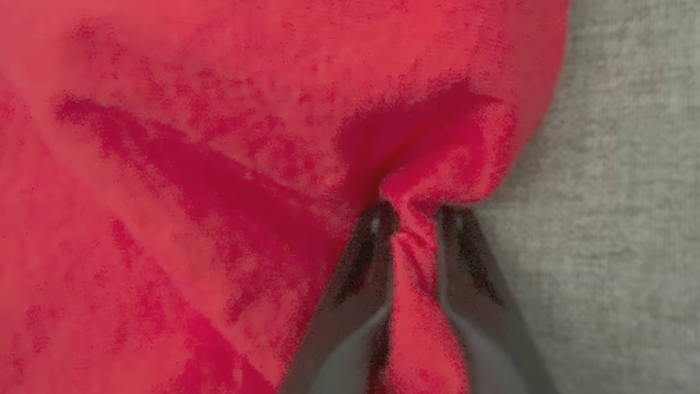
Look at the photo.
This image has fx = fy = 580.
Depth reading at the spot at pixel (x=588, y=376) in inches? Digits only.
3.5
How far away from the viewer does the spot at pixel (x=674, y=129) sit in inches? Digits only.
3.5
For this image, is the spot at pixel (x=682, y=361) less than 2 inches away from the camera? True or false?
False
